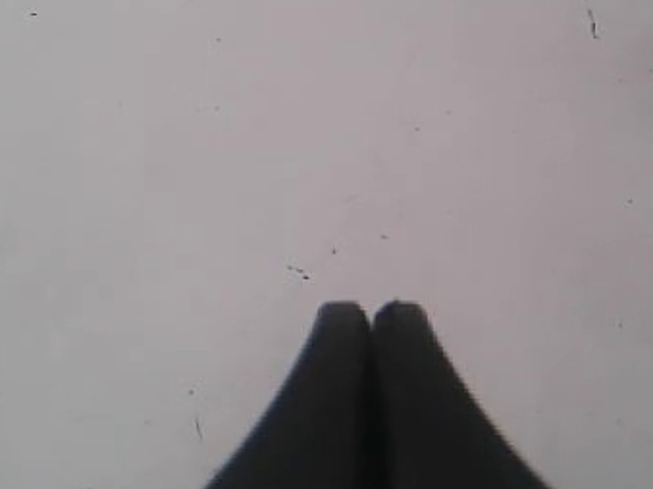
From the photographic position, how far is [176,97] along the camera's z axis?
40.6cm

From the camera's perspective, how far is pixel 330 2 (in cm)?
47.1

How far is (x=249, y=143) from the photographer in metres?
0.386

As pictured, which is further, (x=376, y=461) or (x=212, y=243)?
(x=212, y=243)

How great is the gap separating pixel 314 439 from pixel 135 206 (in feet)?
0.918

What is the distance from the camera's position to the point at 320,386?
0.315 ft

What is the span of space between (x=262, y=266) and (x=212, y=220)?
1.18 inches

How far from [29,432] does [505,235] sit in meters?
0.176

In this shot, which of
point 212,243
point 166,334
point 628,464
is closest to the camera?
point 628,464

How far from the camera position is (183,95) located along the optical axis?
407 millimetres

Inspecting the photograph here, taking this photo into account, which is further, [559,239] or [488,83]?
[488,83]

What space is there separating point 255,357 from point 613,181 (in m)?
0.167

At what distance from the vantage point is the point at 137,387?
0.980 feet

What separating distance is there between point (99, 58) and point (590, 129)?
22.0cm

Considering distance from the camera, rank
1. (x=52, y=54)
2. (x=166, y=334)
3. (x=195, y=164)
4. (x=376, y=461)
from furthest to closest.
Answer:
(x=52, y=54), (x=195, y=164), (x=166, y=334), (x=376, y=461)

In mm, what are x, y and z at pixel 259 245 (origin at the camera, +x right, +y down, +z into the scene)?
(-24, 0, 345)

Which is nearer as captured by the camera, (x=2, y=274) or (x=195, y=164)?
(x=2, y=274)

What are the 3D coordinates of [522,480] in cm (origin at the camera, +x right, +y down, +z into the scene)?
(1.6, 1.9, 8.1)

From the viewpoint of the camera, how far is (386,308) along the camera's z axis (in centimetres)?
32.4

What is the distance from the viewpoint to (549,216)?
14.32 inches

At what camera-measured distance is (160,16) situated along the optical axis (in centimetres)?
45.2

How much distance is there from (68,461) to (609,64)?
0.300 m

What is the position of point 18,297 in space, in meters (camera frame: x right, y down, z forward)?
(-0.101, 0.017, 0.322)
